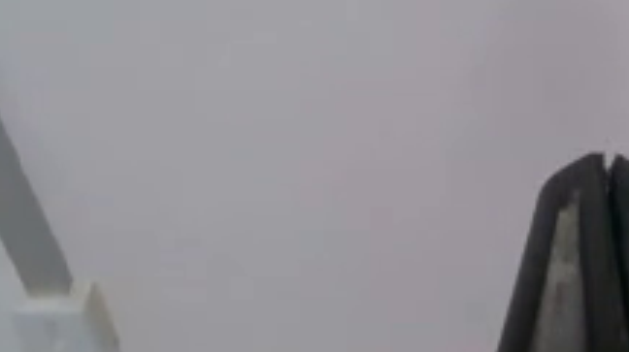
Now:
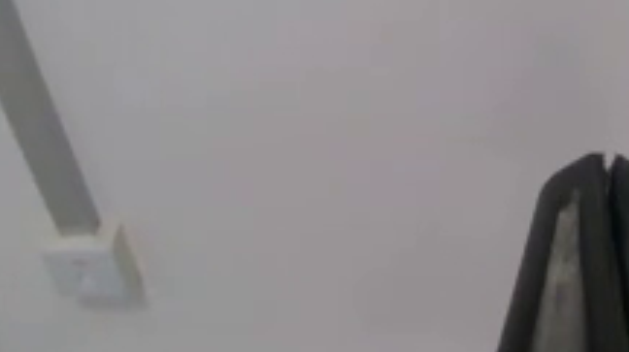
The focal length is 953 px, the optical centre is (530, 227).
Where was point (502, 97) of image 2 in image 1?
[499, 150]
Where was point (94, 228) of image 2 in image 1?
[66, 288]
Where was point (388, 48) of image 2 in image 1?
[376, 100]
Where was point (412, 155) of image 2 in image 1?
[403, 210]
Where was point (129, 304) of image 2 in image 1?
out of view
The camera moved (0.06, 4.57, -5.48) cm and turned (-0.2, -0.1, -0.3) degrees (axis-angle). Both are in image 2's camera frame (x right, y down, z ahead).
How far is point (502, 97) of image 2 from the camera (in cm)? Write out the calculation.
Same point in image 1: (499, 150)
Lens distortion: small
Corrected for the turn = (499, 150) rotated by (0.2, 0.1, 0.3) degrees = (501, 146)
Parallax in y = 146 - 97 = 49 px
Pixels from centre = 146 - 227 = -81 px
Depth = (focal length * move down - pixels from centre * move ahead) / parallax = (953 * 4.57 - (-81) * (-5.48)) / 49 = (4355.21 - 443.88) / 49 = 3911.33 / 49 = 79.8 cm
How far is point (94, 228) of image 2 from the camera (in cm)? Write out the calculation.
Same point in image 1: (66, 288)
Lens distortion: small
Corrected for the turn = (66, 288) rotated by (0.2, 0.1, 0.3) degrees = (68, 282)
Parallax in y = 282 - 228 = 54 px
Pixels from centre = 282 - 227 = 55 px
Depth = (focal length * move down - pixels from centre * move ahead) / parallax = (953 * 4.57 - 55 * (-5.48)) / 54 = (4355.21 - (-301.4)) / 54 = 4656.61 / 54 = 86.2 cm
